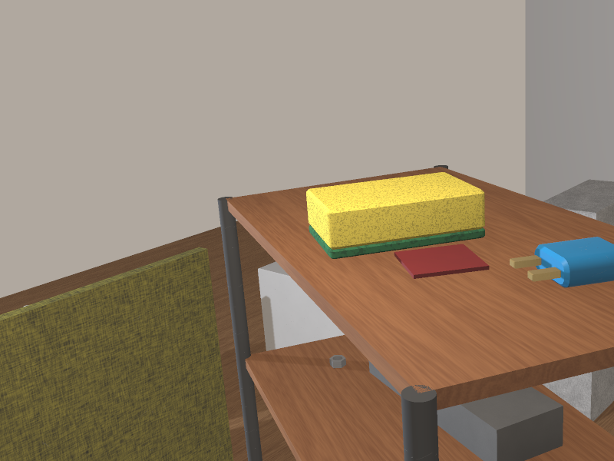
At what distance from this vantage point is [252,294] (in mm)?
4635

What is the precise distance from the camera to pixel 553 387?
2.996 m

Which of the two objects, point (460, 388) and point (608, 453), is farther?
point (608, 453)

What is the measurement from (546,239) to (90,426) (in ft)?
2.501

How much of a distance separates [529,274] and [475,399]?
0.351 ft

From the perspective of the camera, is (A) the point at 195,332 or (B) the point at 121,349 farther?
(A) the point at 195,332

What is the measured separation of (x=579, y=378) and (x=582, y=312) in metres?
2.764

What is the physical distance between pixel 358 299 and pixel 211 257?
5098 mm

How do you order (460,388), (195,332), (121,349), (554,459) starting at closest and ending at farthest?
1. (460,388)
2. (554,459)
3. (121,349)
4. (195,332)

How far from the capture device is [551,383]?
2.999m

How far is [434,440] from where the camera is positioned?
0.298 meters

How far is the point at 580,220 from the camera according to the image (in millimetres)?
509

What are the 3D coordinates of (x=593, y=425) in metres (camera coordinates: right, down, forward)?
(0.211, 0.143, 0.541)

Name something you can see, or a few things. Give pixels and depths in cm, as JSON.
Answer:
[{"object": "sponge", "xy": [394, 214], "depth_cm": 47.0}, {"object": "charger", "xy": [571, 262], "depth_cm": 38.6}]

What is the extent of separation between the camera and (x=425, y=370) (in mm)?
315

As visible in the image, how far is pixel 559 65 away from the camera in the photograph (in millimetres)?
5365

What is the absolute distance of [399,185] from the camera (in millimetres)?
511

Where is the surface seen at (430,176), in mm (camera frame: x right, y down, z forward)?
(89, -39, 531)
